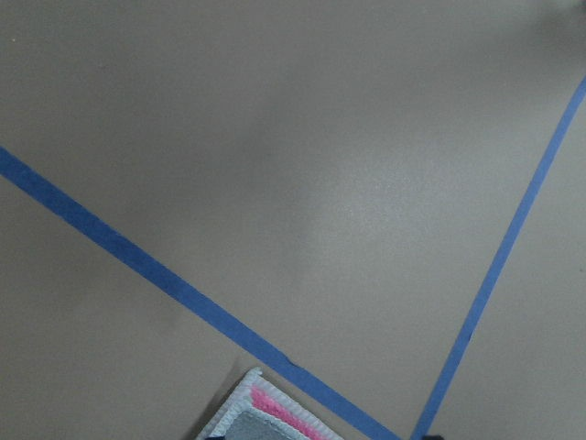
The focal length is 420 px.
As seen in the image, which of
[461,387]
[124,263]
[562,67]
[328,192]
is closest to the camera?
[124,263]

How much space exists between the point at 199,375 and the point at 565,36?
0.384 m

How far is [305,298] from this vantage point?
0.241 meters

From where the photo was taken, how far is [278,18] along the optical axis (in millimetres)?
254

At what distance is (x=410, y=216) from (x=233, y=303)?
0.126 m

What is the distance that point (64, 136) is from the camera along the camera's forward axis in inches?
8.05

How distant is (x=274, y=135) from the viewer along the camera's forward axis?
0.245 metres

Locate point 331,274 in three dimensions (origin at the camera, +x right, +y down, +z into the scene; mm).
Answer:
(23, 31, 249)

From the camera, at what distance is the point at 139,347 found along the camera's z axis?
0.206 meters

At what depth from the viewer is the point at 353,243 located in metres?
0.256

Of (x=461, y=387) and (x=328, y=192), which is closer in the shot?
(x=328, y=192)

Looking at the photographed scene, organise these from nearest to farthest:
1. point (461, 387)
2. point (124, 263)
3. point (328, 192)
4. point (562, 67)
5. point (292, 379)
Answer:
point (124, 263) → point (292, 379) → point (328, 192) → point (461, 387) → point (562, 67)

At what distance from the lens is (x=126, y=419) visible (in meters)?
0.201

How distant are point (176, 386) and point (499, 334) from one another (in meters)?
0.214

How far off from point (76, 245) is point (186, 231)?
0.169ft

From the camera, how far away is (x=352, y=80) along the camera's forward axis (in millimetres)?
269

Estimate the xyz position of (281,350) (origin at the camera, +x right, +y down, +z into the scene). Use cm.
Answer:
(-0.6, 7.0, 23.3)

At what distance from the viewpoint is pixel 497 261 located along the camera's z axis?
11.69 inches

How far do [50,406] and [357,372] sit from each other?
0.517 feet

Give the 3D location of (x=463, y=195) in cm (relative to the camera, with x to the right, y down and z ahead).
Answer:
(11.7, -1.8, 29.2)

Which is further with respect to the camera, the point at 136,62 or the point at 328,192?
the point at 328,192

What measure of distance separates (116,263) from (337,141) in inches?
5.62

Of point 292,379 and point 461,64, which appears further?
point 461,64
